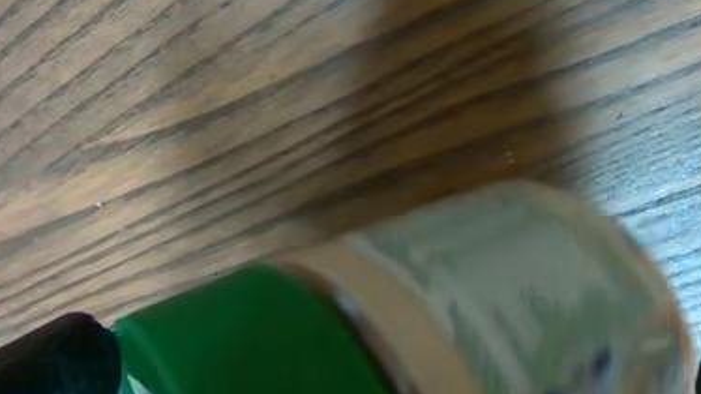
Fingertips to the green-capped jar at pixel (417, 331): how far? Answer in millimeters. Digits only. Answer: 8
